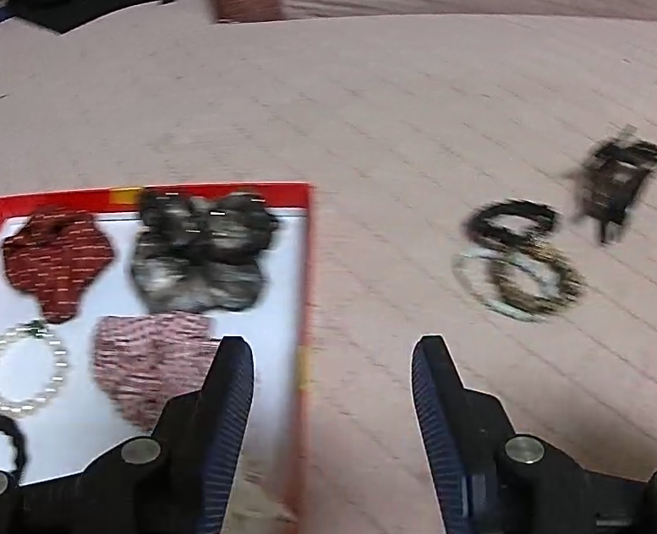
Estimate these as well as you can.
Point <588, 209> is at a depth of 34.6 centimetres.
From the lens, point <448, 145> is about 39.6 centimetres away.
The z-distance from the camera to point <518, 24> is 51.6 centimetres.
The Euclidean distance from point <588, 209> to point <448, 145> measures 12.1 centimetres.
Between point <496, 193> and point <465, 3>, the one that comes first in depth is point <496, 193>.
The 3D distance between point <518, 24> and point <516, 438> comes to 56.2 centimetres.
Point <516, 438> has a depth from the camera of 8.0 centimetres.
